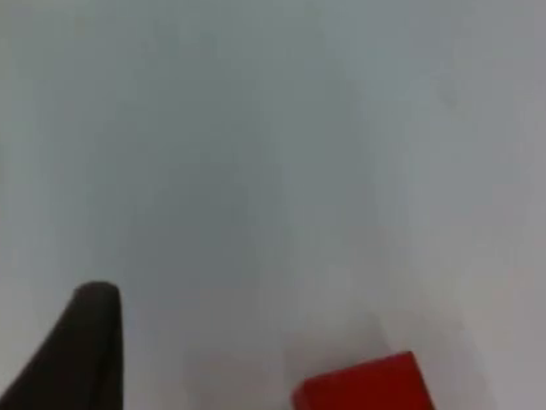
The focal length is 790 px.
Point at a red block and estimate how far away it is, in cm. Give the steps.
Pixel: (383, 387)
Edge pixels: (303, 383), (423, 383)
Span in the image = 423 - 303 = 120 px
Real span ≈ 5.0 cm
Depth = focal length × real span / span in the image = 790 × 5.0 / 120 = 32.9 cm
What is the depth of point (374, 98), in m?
0.464
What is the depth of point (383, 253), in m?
0.416
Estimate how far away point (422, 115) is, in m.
0.457
